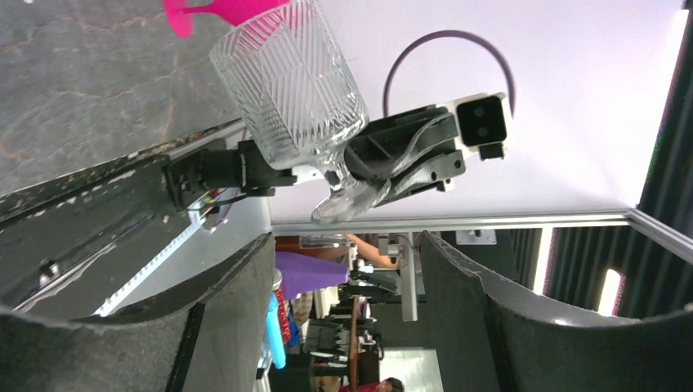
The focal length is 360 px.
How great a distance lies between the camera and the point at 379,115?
2.699ft

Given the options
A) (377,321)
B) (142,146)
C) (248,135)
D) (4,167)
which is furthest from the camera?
(377,321)

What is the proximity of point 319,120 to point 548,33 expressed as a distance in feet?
2.52

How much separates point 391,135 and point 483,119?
9.1cm

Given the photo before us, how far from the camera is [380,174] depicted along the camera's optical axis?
21.9 cm

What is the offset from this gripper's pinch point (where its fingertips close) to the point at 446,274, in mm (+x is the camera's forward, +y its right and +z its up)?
(-41, 31, -5)

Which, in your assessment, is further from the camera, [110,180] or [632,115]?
[632,115]

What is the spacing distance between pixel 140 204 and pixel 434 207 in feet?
2.18

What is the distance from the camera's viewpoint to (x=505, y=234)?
1058 mm

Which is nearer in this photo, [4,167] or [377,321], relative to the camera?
[4,167]

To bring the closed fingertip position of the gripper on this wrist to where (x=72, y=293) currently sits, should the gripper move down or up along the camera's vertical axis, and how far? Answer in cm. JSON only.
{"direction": "down", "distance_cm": 7.1}

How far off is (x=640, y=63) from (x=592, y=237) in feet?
8.97

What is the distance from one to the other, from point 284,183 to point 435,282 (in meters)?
0.45

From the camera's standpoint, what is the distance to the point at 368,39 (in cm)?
76.3

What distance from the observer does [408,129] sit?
11.50 inches

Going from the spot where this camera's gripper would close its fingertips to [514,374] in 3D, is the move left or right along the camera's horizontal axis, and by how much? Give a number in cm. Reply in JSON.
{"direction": "right", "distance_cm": 3.2}

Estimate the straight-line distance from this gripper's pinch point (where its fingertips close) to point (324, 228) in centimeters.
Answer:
79.2

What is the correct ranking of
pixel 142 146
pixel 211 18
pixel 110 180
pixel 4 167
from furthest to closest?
pixel 211 18
pixel 142 146
pixel 110 180
pixel 4 167

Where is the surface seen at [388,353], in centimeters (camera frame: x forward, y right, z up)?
(450.6, 46.3, -198.9)

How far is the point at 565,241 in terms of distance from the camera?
334.4 centimetres

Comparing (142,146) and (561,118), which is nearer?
(142,146)

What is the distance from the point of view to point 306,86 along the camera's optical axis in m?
0.18

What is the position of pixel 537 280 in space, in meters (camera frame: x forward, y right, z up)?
(3.760, 1.977, -0.887)

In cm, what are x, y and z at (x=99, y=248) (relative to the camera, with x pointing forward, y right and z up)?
(36.0, -26.0, -5.3)

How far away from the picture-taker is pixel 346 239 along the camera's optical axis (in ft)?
3.18

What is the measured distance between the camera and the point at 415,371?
4278mm

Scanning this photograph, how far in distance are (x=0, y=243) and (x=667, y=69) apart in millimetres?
1113
